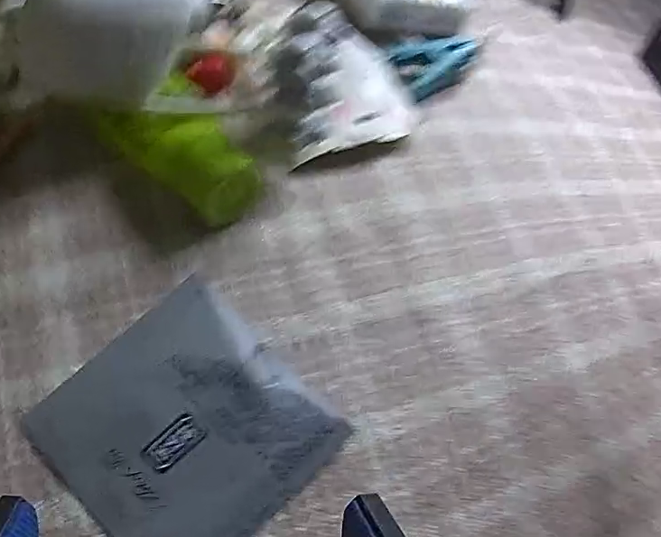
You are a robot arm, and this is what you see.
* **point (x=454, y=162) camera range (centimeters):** 24.3
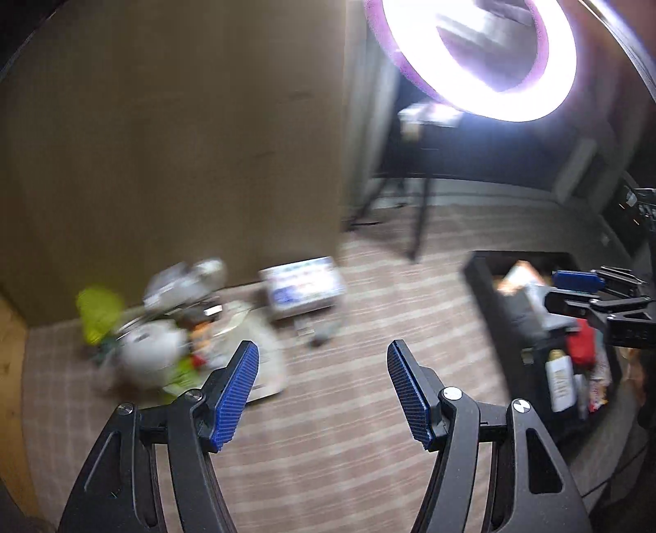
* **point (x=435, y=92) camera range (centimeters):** 19.5
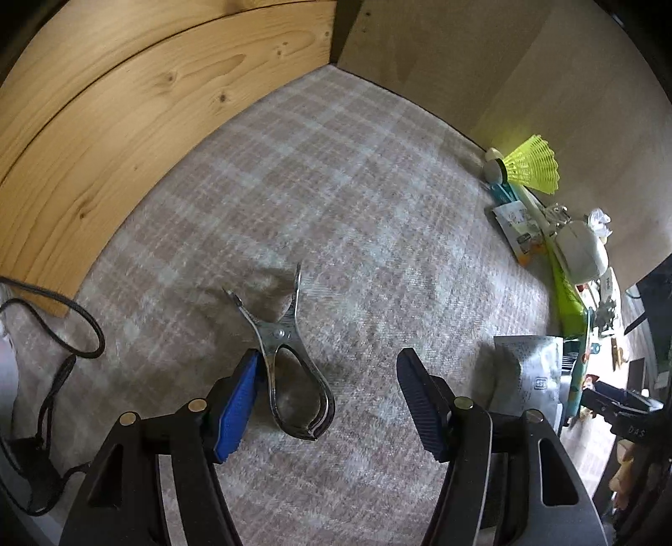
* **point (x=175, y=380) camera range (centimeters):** 10.6
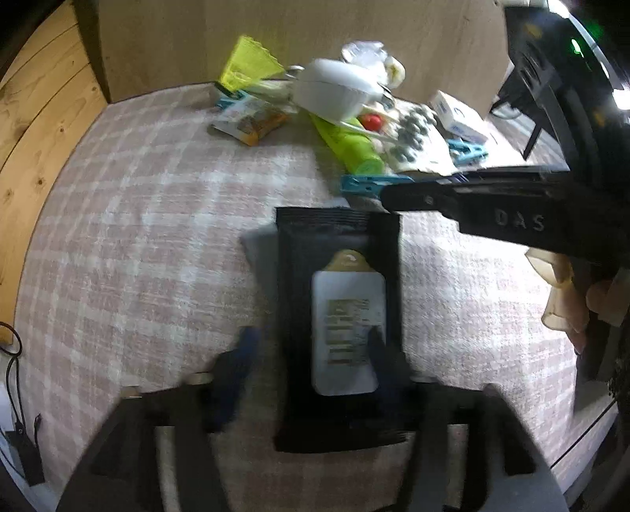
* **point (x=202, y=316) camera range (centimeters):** 13.2
